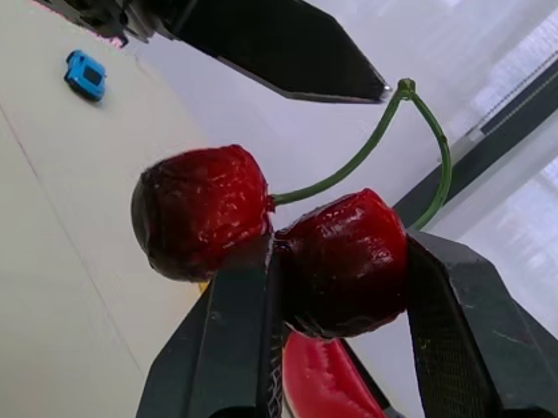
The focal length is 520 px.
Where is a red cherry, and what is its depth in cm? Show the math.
Position in the image: (203, 204)
Edge pixels: (137, 239), (267, 187)
Apparent size = √((267 − 137)² + (239 − 187)²) = 140 px
Actual size ≈ 2.9 cm
Depth = focal length × actual size ÷ apparent size = 520 × 2.9 ÷ 140 = 10.8 cm
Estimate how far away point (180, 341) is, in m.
0.068
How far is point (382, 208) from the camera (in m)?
0.098
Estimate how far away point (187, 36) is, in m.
0.148
